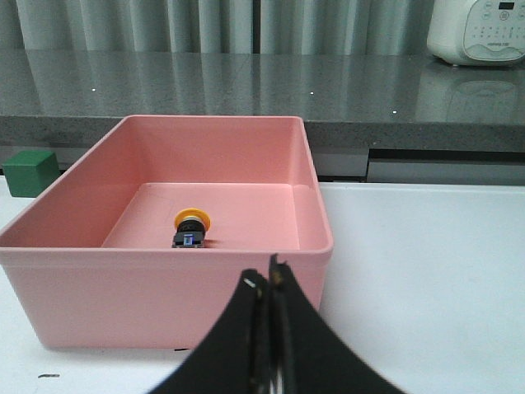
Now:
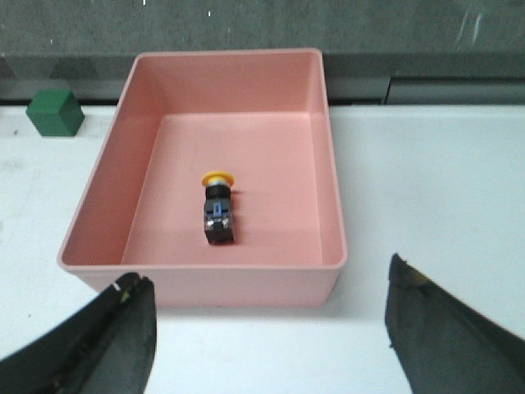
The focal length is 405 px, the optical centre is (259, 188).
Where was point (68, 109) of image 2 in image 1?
[47, 168]
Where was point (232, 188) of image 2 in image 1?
[207, 234]
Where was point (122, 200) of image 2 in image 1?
[82, 232]
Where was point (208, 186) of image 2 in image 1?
[180, 222]
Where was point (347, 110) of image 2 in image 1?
[328, 185]
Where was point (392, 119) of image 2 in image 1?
[374, 191]
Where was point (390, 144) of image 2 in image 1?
[374, 208]
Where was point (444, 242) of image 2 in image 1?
[443, 290]
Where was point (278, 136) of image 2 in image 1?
[260, 199]
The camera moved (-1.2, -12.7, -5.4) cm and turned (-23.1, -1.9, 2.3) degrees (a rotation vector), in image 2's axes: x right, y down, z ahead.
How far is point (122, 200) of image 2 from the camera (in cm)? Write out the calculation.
Match in image 1: (82, 232)
Lens distortion: small
With the camera's turn undone = (82, 232) rotated by (23.1, 1.9, -2.3) degrees = (91, 73)
Disparity in y = 73 - 200 = -127 px
Pixels from centre = 73 - 188 = -115 px
Depth = (focal length * move down - pixels from centre * move ahead) / disparity = (405 * (-12.7) - (-115) * (-5.4)) / (-127) = (-5143.5 - 621) / (-127) = -5764.5 / (-127) = 45.4 cm
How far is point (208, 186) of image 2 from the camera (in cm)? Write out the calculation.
Match in image 1: (180, 222)
Lens distortion: small
With the camera's turn undone = (180, 222) rotated by (23.1, 1.9, -2.3) degrees = (189, 58)
Disparity in y = 58 - 186 = -128 px
Pixels from centre = 58 - 188 = -130 px
Depth = (focal length * move down - pixels from centre * move ahead) / disparity = (405 * (-12.7) - (-130) * (-5.4)) / (-128) = (-5143.5 - 702) / (-128) = -5845.5 / (-128) = 45.7 cm
